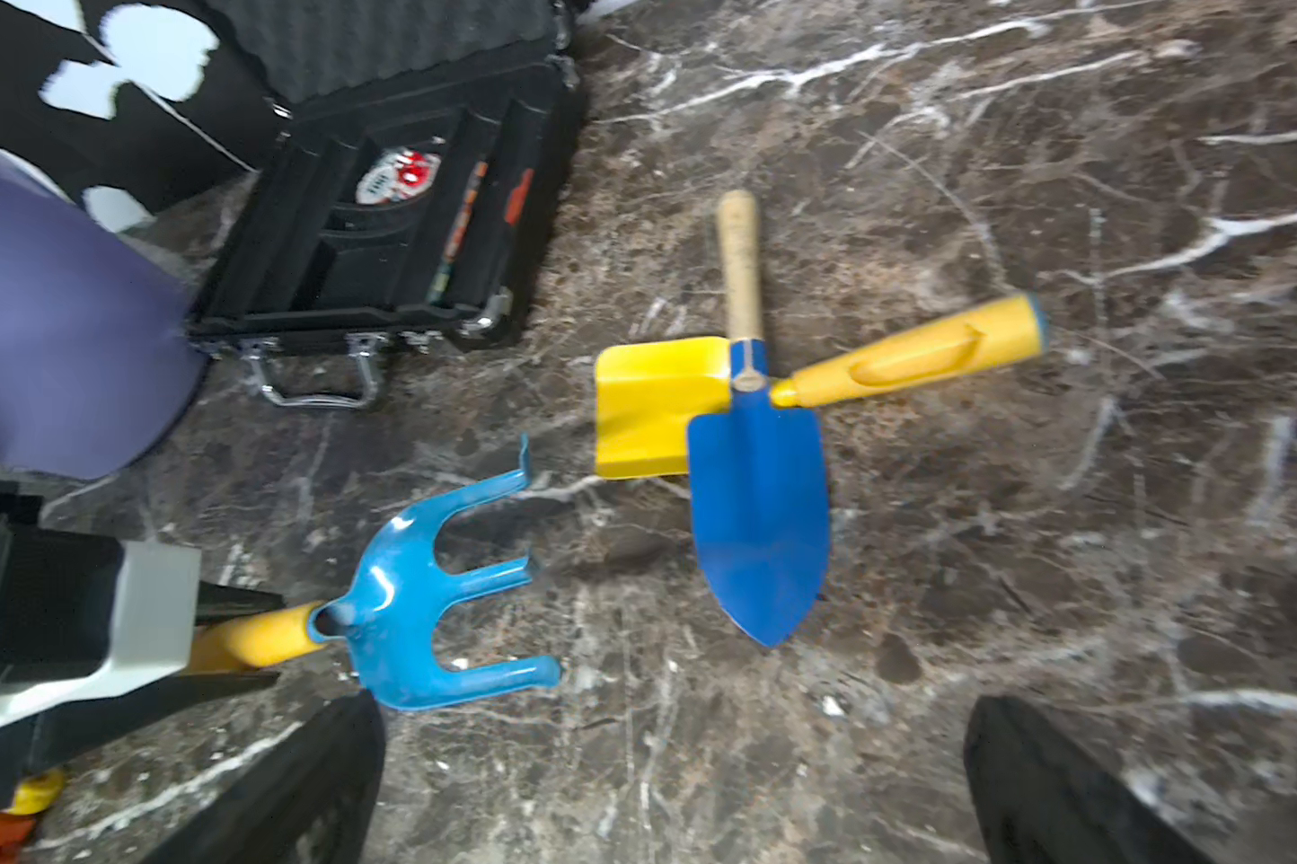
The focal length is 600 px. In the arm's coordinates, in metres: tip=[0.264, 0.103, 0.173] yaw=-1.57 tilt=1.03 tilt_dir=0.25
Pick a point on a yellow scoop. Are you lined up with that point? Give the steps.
Yellow scoop: pixel (655, 401)
Going straight down, the gripper lands at: (837, 735)
Gap right in the picture ≈ -0.068 m
Gap up in the picture ≈ 0.136 m
Picture right, in the arm's axes = (cos(yaw), sin(yaw)) = (cos(-1.57), sin(-1.57)) = (0.001, -1.000)
Picture up, in the arm's axes = (-sin(yaw), cos(yaw)) = (1.000, 0.001)
Move = gap right × picture right + gap up × picture up = -0.068 × (0.001, -1.000) + 0.136 × (1.000, 0.001) = (0.136, 0.068) m
Goal = tip + move = (0.264, 0.103) + (0.136, 0.068) = (0.400, 0.171) m
Length of the move = √(0.136² + 0.068²) = 0.152 m
Lined up (within 0.02 m)? 0.152 ≥ 0.02, so no
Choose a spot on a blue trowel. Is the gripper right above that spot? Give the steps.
Blue trowel: pixel (756, 515)
Going straight down, the gripper lands at: (837, 735)
Gap right in the picture ≈ -0.022 m
Gap up in the picture ≈ 0.079 m
Picture right, in the arm's axes = (cos(yaw), sin(yaw)) = (cos(-1.57), sin(-1.57)) = (0.001, -1.000)
Picture up, in the arm's axes = (-sin(yaw), cos(yaw)) = (1.000, 0.001)
Move = gap right × picture right + gap up × picture up = -0.022 × (0.001, -1.000) + 0.079 × (1.000, 0.001) = (0.079, 0.022) m
Goal = tip + move = (0.264, 0.103) + (0.079, 0.022) = (0.343, 0.125) m
Length of the move = √(0.079² + 0.022²) = 0.082 m
Lined up (within 0.02 m)? 0.082 ≥ 0.02, so no
